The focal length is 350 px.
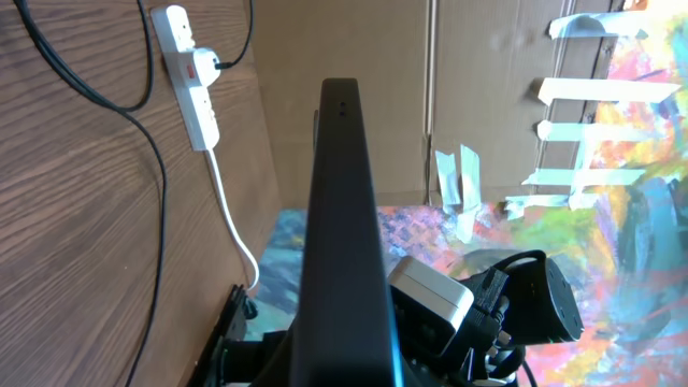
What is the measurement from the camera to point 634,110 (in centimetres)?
91.9

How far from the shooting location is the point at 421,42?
2.789ft

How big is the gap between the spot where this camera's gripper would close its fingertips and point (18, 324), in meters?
0.32

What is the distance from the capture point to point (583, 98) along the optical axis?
0.90 metres

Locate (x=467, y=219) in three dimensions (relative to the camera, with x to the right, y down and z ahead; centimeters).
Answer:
(37.7, 7.9, 108.0)

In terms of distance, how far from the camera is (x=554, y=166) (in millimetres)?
985

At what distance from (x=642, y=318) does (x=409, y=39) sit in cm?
126.9

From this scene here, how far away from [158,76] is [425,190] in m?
0.74

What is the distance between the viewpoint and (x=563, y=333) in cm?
22.6

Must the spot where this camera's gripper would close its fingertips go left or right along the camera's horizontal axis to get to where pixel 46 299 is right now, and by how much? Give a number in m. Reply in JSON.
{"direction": "left", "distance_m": 0.258}

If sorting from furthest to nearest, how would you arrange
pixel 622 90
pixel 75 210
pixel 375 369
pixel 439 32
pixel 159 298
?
pixel 622 90 > pixel 439 32 > pixel 159 298 > pixel 75 210 > pixel 375 369

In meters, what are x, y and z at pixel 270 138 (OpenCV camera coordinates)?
(-0.208, -0.156, 0.975)

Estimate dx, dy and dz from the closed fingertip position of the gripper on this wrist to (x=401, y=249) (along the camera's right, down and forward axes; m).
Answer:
(0.184, 0.147, 1.042)

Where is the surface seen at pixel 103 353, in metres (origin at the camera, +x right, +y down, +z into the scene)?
(-0.250, 0.165, 0.359)

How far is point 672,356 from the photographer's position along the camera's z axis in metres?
1.30

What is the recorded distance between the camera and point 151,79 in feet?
1.49

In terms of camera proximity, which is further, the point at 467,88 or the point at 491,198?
the point at 491,198

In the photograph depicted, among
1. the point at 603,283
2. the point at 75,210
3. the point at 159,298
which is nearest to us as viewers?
the point at 75,210

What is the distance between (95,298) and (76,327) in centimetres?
3.1

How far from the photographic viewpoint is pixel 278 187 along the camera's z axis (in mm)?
1045

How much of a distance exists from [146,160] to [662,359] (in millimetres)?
1812

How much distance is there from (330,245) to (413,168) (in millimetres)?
938

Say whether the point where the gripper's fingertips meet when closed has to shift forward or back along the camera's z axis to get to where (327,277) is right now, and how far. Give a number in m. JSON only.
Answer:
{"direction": "back", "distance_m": 0.028}

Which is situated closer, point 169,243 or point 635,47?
point 169,243

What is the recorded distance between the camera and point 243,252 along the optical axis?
0.74m

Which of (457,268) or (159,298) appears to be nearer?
(159,298)

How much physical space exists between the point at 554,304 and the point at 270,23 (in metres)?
0.85
